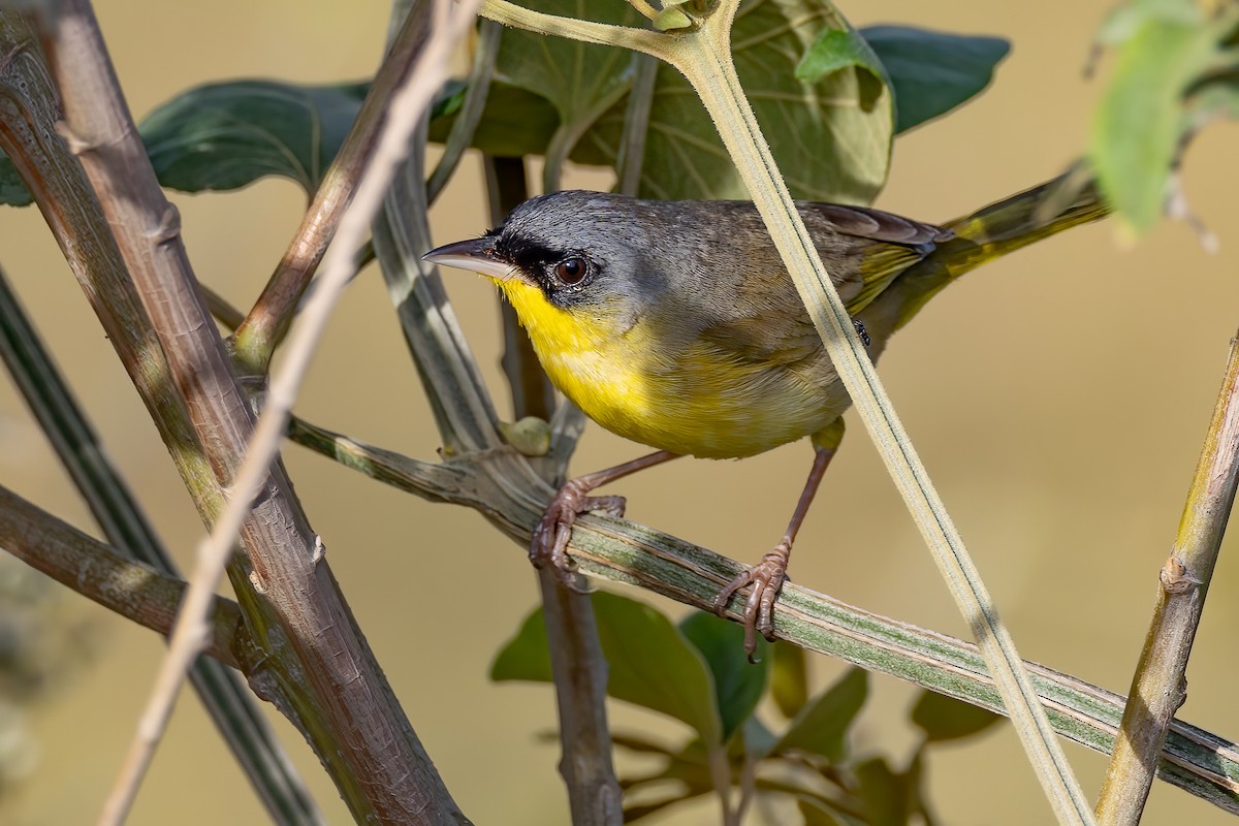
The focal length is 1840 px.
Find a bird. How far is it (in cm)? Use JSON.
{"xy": [721, 324], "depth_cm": 31.5}
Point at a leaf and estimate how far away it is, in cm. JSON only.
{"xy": [258, 130], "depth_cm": 28.6}
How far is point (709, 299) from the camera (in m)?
0.32
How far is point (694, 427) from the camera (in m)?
0.30
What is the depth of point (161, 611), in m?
0.22
